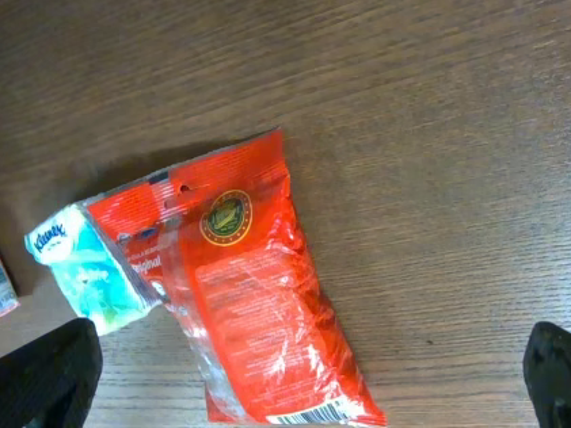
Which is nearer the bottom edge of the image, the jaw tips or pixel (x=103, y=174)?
the jaw tips
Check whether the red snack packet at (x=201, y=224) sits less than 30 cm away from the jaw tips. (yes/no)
yes
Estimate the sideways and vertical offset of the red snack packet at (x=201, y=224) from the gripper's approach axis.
left by 5.4 cm and down by 3.7 cm
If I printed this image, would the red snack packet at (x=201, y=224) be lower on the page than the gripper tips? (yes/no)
no
